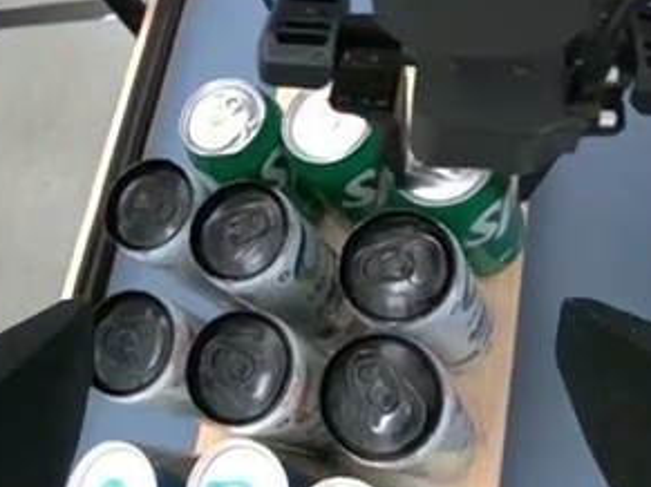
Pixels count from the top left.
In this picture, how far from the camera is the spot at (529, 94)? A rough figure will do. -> ~24 centimetres
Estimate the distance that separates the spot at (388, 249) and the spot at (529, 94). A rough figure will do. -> ~12 centimetres
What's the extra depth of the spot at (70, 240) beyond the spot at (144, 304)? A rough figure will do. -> ~121 centimetres
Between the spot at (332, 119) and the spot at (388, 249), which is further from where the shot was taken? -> the spot at (332, 119)
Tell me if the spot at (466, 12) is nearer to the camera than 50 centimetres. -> yes
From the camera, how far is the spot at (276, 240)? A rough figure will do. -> ~36 centimetres
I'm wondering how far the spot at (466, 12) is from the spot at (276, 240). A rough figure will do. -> ~18 centimetres
